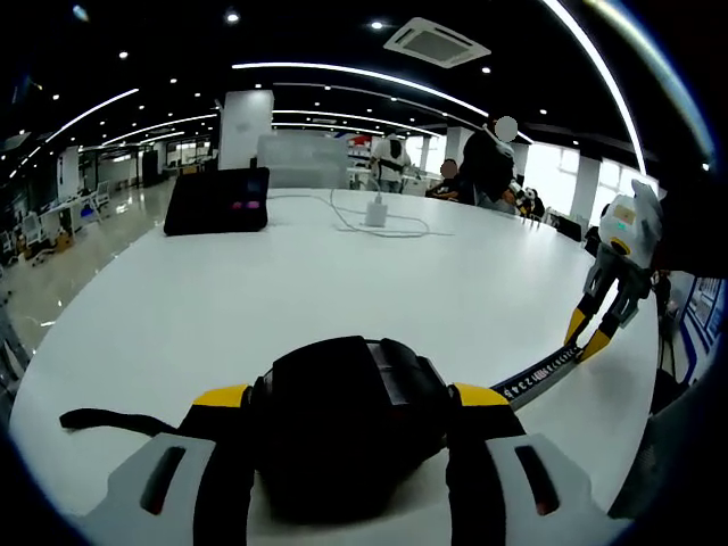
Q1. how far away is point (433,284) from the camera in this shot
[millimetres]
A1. I'd say 326 millimetres.

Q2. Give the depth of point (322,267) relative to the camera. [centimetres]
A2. It's about 33.4 centimetres away.

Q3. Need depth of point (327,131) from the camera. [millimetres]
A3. Maybe 5338 millimetres.

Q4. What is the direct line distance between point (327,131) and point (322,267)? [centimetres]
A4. Around 626.7 centimetres.

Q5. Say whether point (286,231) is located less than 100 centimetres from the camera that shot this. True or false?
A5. True

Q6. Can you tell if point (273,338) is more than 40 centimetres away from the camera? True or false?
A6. False

